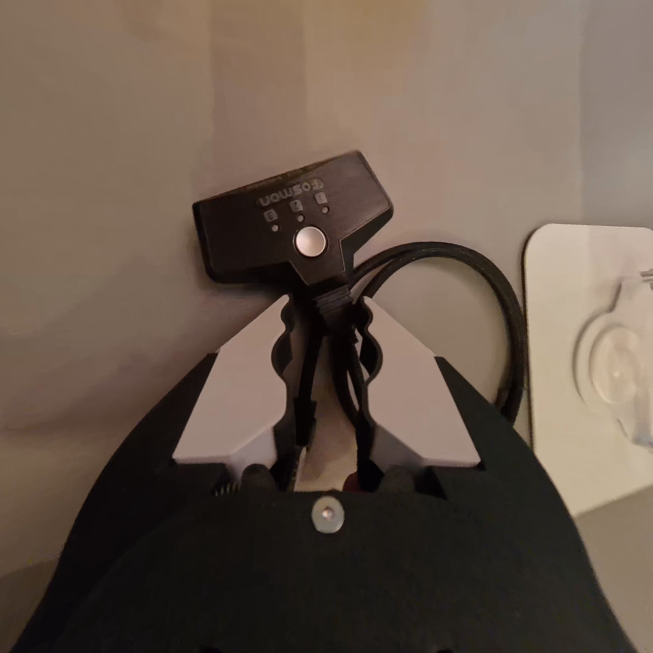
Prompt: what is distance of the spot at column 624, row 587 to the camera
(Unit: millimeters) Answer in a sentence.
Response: The range from the camera to the spot at column 624, row 587 is 240 mm.

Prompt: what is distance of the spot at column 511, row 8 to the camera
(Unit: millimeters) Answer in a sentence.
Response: The range from the camera to the spot at column 511, row 8 is 197 mm.

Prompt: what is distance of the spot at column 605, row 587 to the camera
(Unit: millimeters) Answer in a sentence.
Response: The range from the camera to the spot at column 605, row 587 is 233 mm.

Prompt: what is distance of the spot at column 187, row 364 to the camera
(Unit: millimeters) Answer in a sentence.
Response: The range from the camera to the spot at column 187, row 364 is 140 mm.

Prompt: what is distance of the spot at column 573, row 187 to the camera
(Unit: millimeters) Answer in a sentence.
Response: The range from the camera to the spot at column 573, row 187 is 219 mm.

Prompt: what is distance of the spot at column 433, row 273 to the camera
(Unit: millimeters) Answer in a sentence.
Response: The range from the camera to the spot at column 433, row 273 is 182 mm.

